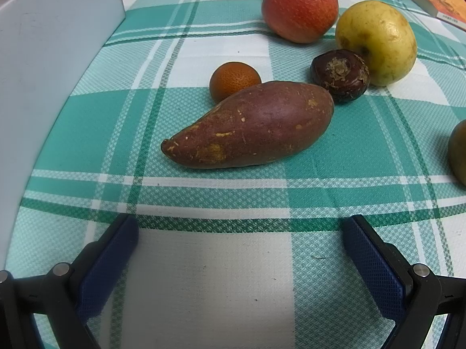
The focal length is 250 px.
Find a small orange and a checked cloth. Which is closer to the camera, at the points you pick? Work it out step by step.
Small orange: pixel (231, 77), depth ≈ 13.6 cm
Checked cloth: pixel (238, 298), depth ≈ 9.2 cm
Comparison: 9.2 < 13.6
Closer to the camera: checked cloth
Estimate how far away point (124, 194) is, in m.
0.121
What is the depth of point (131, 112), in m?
0.157
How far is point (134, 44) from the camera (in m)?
0.213
